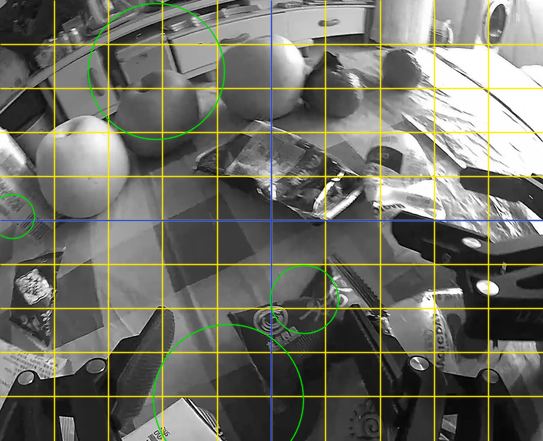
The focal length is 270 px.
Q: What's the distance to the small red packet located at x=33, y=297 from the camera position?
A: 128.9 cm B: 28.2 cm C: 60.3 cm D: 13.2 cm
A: D: 13.2 cm
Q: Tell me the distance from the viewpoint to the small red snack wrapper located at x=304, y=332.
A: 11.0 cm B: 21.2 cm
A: A: 11.0 cm
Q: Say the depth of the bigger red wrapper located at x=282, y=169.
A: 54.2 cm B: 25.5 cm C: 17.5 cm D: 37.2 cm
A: C: 17.5 cm
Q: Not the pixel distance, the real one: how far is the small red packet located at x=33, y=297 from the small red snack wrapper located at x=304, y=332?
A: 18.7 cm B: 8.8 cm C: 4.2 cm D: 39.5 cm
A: A: 18.7 cm
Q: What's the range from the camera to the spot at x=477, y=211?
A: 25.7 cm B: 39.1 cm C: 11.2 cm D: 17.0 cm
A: D: 17.0 cm
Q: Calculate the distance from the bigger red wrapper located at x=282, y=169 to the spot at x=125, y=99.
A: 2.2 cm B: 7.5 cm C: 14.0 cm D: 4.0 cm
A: C: 14.0 cm
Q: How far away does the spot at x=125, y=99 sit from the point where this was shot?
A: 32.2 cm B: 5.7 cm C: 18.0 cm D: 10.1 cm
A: C: 18.0 cm
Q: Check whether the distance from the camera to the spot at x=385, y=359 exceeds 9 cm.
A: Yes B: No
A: B: No
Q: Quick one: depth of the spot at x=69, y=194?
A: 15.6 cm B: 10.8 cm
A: A: 15.6 cm
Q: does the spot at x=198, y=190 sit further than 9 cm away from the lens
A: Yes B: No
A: A: Yes
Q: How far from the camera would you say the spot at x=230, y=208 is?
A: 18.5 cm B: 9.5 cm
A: A: 18.5 cm
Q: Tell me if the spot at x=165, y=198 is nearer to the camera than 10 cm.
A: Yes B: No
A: B: No
